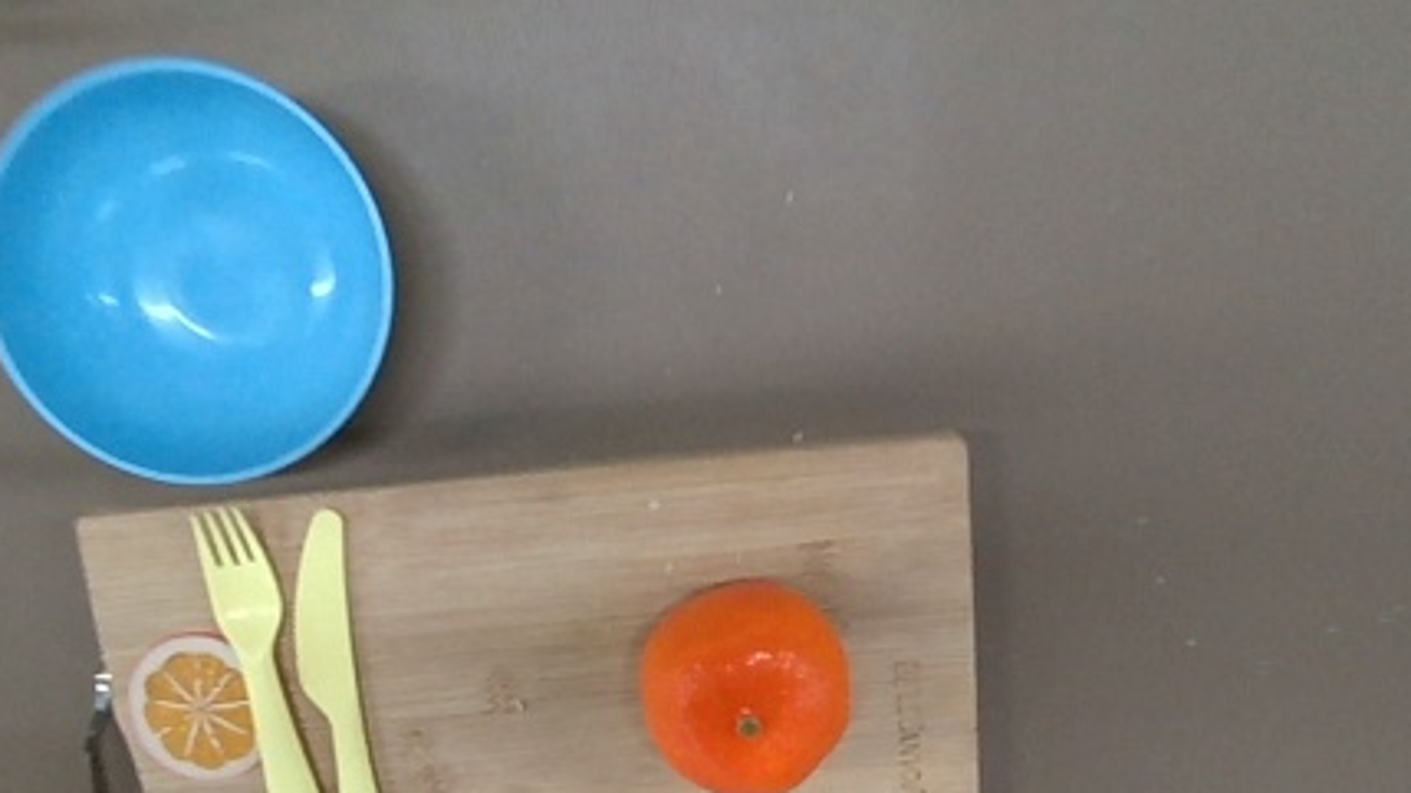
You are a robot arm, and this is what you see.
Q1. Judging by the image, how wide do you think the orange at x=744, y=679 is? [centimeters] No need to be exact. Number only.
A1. 7

